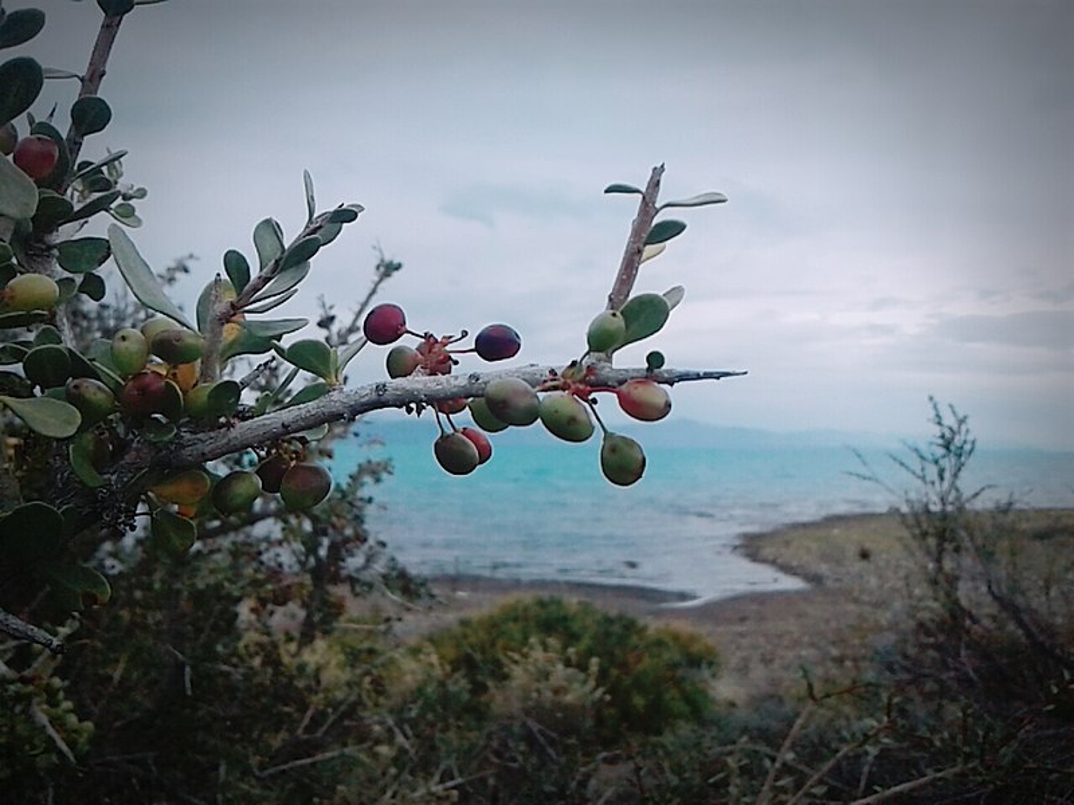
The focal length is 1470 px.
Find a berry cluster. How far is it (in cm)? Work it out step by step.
Location: (521, 397)
Opposite edges: (365, 336), (663, 416)
Apparent size = √((663 - 365)² + (416 - 336)²) = 309 px
True size ≈ 6.0 cm
Depth = focal length · true size / apparent size = 1470 · 6.0 / 309 = 28.5 cm
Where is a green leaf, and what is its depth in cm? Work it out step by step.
Location: (141, 277)
Opposite edges: (109, 226), (188, 329)
Apparent size = √((188 - 109)² + (329 - 226)²) = 130 px
True size ≈ 2.6 cm
Depth = focal length · true size / apparent size = 1470 · 2.6 / 130 = 29.4 cm
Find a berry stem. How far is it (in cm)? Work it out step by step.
Location: (637, 242)
Opposite edges: (615, 309), (661, 165)
Apparent size = √((661 - 615)² + (309 - 165)²) = 151 px
True size ≈ 3.1 cm
Depth = focal length · true size / apparent size = 1470 · 3.1 / 151 = 30.2 cm
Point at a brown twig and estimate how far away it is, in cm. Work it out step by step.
Location: (94, 77)
Opposite edges: (61, 192), (112, 16)
Apparent size = √((112 - 61)² + (192 - 16)²) = 183 px
True size ≈ 4.1 cm
Depth = focal length · true size / apparent size = 1470 · 4.1 / 183 = 32.9 cm
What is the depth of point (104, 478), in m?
0.294
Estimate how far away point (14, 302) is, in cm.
28.9
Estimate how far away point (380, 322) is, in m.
0.313
